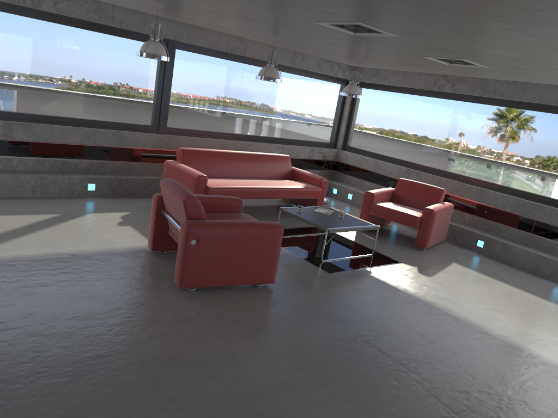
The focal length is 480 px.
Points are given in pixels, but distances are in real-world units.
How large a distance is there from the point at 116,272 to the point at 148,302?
69 cm

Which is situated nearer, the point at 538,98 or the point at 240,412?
the point at 240,412

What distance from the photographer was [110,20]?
6.91 meters

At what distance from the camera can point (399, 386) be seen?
3.57 meters

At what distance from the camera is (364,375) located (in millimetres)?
3639

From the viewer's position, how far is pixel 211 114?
8.54 metres

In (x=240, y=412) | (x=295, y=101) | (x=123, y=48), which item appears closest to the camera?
(x=240, y=412)

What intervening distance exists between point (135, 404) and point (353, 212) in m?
6.78

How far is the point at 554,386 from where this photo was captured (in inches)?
156

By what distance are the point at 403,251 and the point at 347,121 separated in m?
4.28

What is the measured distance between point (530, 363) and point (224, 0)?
4210mm

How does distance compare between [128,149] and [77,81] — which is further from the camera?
[128,149]

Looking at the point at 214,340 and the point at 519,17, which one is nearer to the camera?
the point at 519,17

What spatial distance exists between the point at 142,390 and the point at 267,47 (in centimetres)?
701

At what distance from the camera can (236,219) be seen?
5353 mm

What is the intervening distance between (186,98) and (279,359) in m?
5.63

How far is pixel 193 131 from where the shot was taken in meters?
8.36

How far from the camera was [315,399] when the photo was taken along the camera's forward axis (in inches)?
128

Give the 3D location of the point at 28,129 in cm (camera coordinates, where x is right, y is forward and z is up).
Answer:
(-344, 664, 110)

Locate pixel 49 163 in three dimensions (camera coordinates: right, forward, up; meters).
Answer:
(-3.30, 6.94, 0.66)

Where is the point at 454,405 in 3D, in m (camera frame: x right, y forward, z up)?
(1.25, 3.45, -1.41)

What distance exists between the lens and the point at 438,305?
5.28 metres

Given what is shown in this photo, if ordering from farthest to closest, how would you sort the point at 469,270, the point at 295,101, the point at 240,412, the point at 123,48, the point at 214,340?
the point at 295,101 > the point at 123,48 > the point at 469,270 > the point at 214,340 > the point at 240,412
